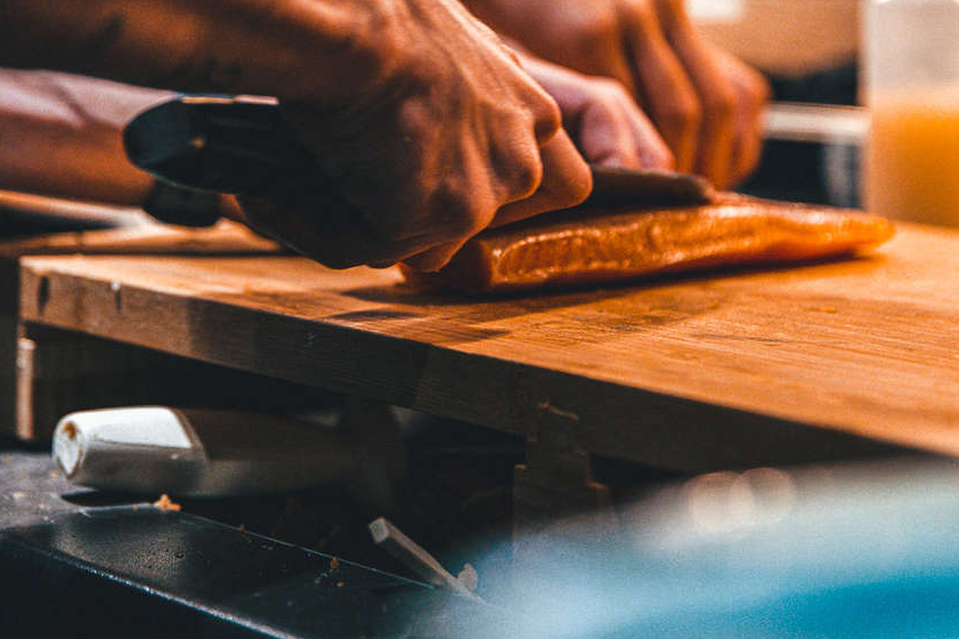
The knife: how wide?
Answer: 38 millimetres
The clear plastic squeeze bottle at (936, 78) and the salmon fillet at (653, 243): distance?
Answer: 325 millimetres
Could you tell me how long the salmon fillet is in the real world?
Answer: 220 millimetres
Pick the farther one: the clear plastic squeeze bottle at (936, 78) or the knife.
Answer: The clear plastic squeeze bottle
